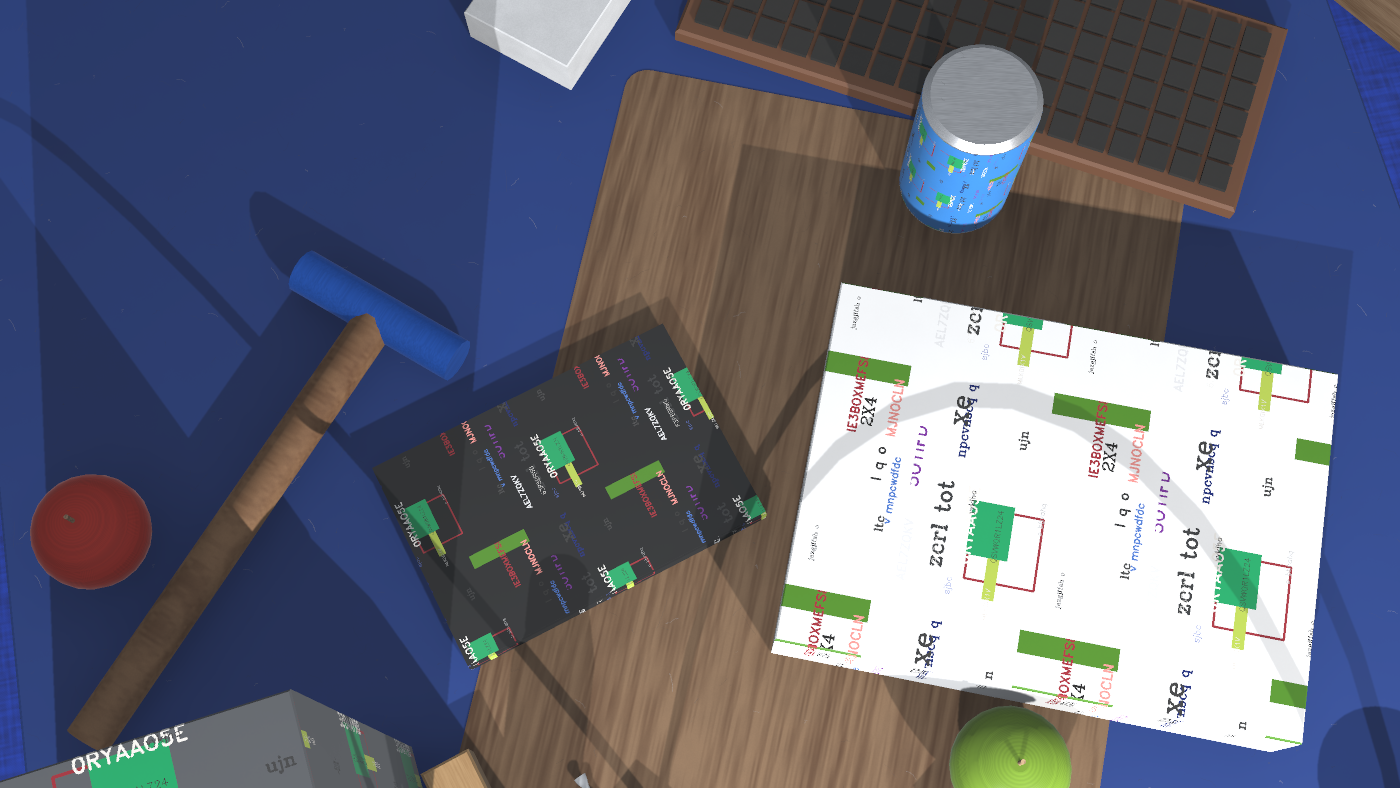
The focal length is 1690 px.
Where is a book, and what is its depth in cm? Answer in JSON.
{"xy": [568, 495], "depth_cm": 96.6}
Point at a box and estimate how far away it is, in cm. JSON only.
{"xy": [1062, 518], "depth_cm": 92.0}
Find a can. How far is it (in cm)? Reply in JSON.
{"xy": [969, 137], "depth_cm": 90.9}
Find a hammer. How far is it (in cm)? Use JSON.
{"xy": [268, 477], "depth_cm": 95.8}
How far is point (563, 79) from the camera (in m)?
1.04
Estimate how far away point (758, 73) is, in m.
1.05
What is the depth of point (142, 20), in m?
1.07
